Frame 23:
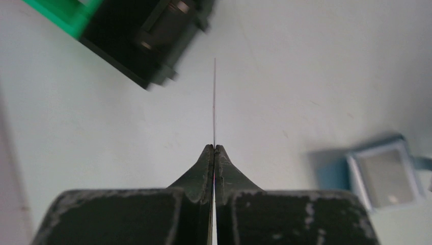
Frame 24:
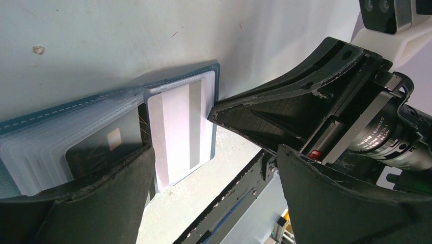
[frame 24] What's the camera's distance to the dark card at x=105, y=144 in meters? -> approximately 0.111 m
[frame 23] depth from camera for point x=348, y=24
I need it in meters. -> approximately 0.336 m
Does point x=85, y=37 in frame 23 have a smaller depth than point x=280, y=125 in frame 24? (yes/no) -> no
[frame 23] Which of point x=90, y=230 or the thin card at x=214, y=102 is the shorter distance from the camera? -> point x=90, y=230
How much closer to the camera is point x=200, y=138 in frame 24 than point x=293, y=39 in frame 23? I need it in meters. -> 0.146 m
